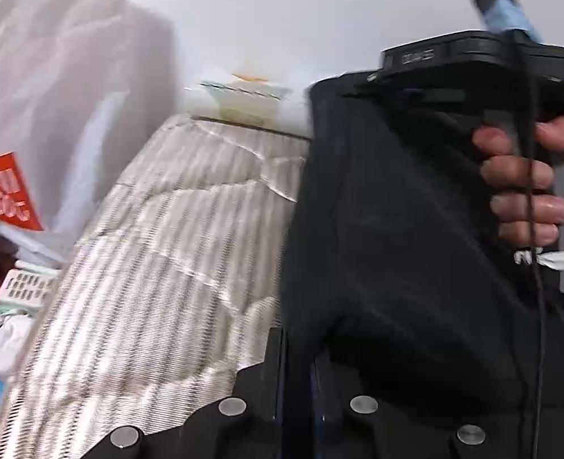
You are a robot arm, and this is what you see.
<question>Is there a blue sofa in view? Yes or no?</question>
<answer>No</answer>
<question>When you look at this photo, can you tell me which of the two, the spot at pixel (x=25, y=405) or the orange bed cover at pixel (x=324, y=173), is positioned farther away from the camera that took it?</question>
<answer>Can't see any orange bed cover</answer>
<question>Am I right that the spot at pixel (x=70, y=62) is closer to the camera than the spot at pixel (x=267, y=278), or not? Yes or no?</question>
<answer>No</answer>
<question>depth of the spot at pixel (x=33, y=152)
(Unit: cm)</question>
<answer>Around 24.9 centimetres</answer>
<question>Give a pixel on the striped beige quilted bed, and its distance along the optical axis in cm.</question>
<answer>(x=164, y=252), 19.1 centimetres</answer>
